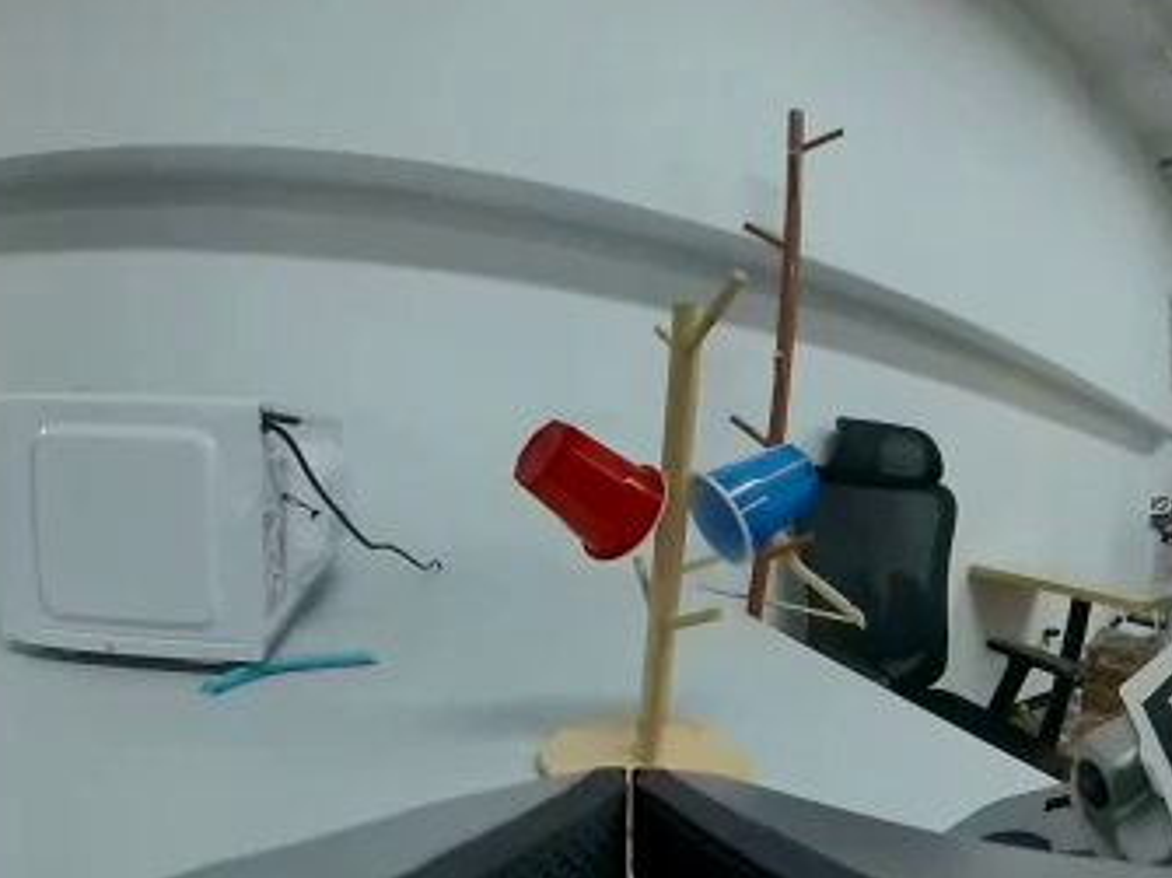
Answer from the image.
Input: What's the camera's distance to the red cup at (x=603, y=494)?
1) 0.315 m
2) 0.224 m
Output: 1)
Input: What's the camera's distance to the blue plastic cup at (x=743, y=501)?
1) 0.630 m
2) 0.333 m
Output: 2)
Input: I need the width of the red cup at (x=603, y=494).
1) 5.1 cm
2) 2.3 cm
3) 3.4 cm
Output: 1)
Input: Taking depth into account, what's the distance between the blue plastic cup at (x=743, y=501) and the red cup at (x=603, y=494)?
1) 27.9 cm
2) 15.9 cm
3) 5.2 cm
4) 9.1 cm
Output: 4)
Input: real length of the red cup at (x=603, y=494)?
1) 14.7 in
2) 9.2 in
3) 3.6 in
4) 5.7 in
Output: 3)
